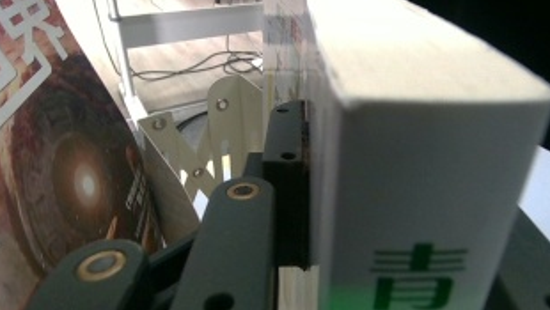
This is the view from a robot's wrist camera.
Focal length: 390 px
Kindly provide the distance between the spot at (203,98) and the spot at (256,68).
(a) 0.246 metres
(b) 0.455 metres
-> b
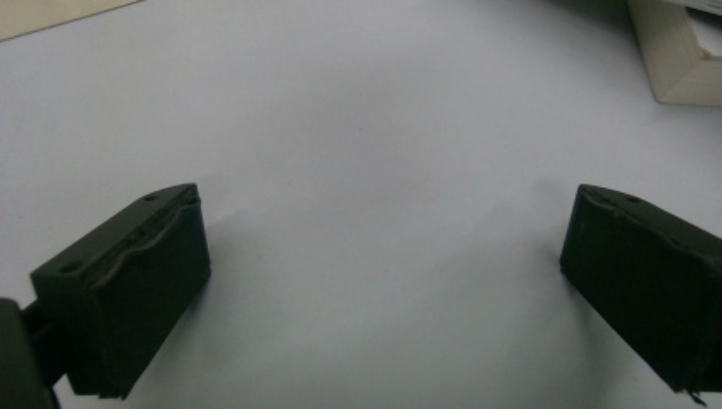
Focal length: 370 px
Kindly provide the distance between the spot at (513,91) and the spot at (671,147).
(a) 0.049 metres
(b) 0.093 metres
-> a
